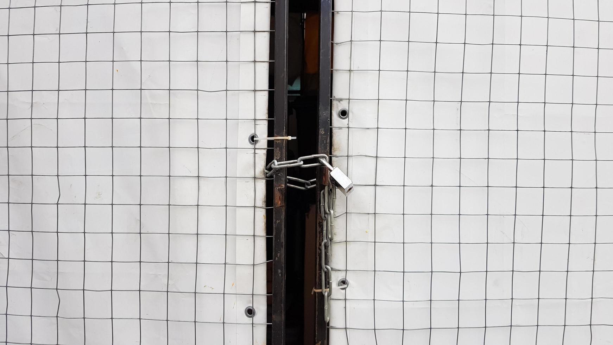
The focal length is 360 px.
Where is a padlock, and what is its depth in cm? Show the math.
Position in the image: (339, 178)
Opposite edges: (322, 158), (351, 192)
Size in the image = √((351 − 322)² + (192 − 158)²) = 45 px
True size ≈ 7.9 cm
Distance from the camera = focal length × true size / size in the image = 360 × 7.9 / 45 = 63.2 cm
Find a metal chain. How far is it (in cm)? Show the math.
Position in the image: (325, 245)
Opposite edges: (327, 321), (328, 186)
Size in the image = √((328 − 327)² + (321 − 186)²) = 135 px
True size ≈ 25.7 cm
Distance from the camera = focal length × true size / size in the image = 360 × 25.7 / 135 = 68.5 cm
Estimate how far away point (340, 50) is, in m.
0.698
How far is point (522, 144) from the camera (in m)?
0.708
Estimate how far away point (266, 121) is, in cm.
70.4
